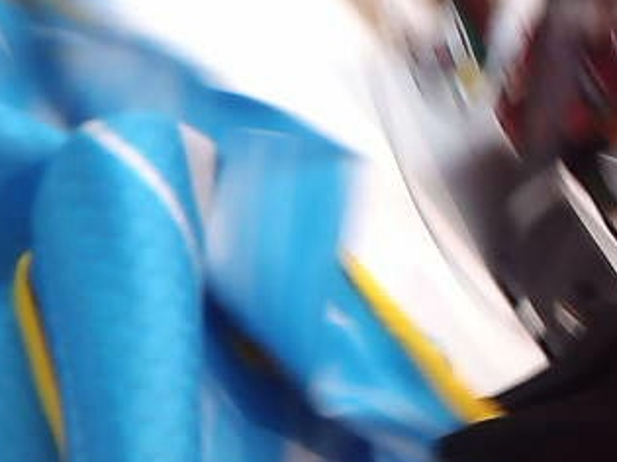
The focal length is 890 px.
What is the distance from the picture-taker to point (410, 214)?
61.8cm

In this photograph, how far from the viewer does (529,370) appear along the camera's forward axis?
639 mm

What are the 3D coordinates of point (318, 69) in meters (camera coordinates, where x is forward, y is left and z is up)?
(0.628, -0.006, 0.112)

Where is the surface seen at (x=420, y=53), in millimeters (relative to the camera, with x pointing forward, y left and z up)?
(772, -93, 148)

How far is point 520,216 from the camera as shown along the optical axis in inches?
28.62

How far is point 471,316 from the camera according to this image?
23.80 inches

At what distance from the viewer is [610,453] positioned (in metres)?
0.27

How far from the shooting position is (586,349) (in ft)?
1.06

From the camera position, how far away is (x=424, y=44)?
2.534ft

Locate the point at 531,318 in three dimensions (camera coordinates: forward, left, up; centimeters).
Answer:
(68.2, -16.8, -6.6)

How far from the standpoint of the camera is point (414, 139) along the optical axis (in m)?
0.71

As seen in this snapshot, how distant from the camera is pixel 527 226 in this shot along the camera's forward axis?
0.72 meters
